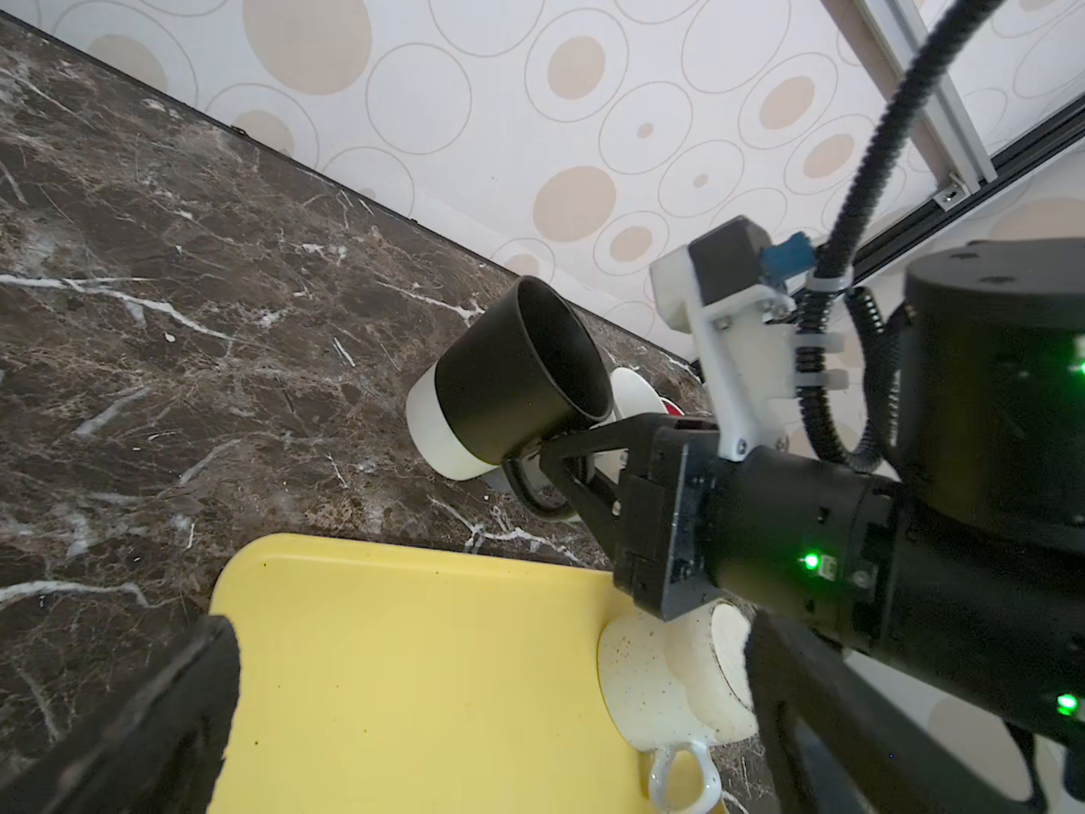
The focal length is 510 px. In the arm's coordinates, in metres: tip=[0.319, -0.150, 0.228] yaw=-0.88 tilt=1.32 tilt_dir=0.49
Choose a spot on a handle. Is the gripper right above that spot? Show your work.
Handle: at (695, 748)
Spot straight below the gripper: (161, 801)
Offset right in the picture ≈ 0.305 m
Offset up in the picture ≈ 0.039 m
Picture right, in the arm's axes = (cos(yaw), sin(yaw)) = (cos(-0.88), sin(-0.88)) = (0.637, -0.771)
Picture up, in the arm's axes = (-sin(yaw), cos(yaw)) = (0.771, 0.637)
Move = offset right × picture right + offset up × picture up = 0.305 × (0.637, -0.771) + 0.039 × (0.771, 0.637) = (0.224, -0.210) m
Target = tip + move = (0.319, -0.150) + (0.224, -0.210) = (0.543, -0.360) m
Length of the move = √(0.224² + (-0.210)²) = 0.307 m
Lined up (within 0.02 m)? 0.307 ≥ 0.02, so no
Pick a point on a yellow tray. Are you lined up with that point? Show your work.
Yellow tray: at (420, 694)
Spot straight below the gripper: (161, 801)
Offset right in the picture ≈ 0.119 m
Offset up in the picture ≈ 0.053 m
Picture right, in the arm's axes = (cos(yaw), sin(yaw)) = (cos(-0.88), sin(-0.88)) = (0.637, -0.771)
Picture up, in the arm's axes = (-sin(yaw), cos(yaw)) = (0.771, 0.637)
Move = offset right × picture right + offset up × picture up = 0.119 × (0.637, -0.771) + 0.053 × (0.771, 0.637) = (0.117, -0.058) m
Target = tip + move = (0.319, -0.150) + (0.117, -0.058) = (0.436, -0.208) m
Length of the move = √(0.117² + (-0.058)²) = 0.131 m
Lined up (within 0.02 m)? 0.131 ≥ 0.02, so no
